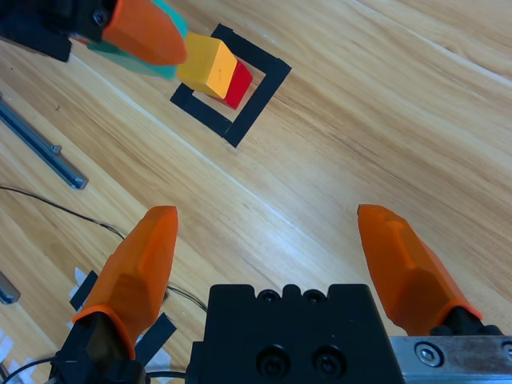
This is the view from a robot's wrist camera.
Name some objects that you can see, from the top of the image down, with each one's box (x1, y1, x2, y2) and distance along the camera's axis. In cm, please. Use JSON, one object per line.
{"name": "black tape square", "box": [170, 24, 291, 147], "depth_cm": 33.1}
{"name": "yellow block", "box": [176, 33, 237, 99], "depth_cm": 26.3}
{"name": "red block", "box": [212, 60, 253, 110], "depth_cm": 31.3}
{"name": "metal rail", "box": [0, 94, 88, 190], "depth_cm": 39.3}
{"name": "black tape square", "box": [70, 271, 177, 366], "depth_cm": 36.2}
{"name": "metal rail", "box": [390, 336, 512, 384], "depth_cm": 7.1}

